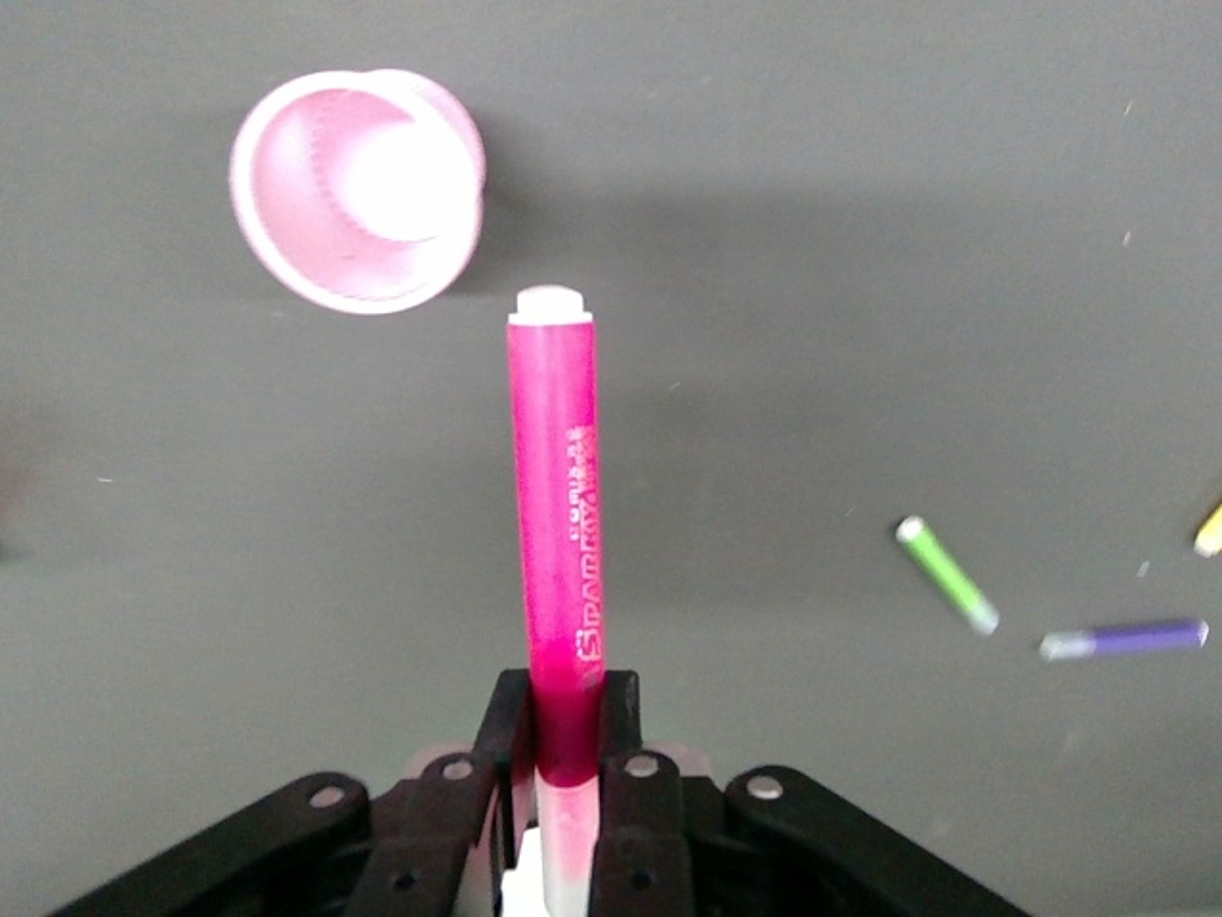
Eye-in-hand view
**Question:** Moving the pink cup the least distance sideways to touch a side border, which border, left or right, would it touch?
**Answer:** Left

**Question:** Where would you grab the pink cup, its right or left side, to pull it out toward the nearest side edge of the image?
**Answer:** Left

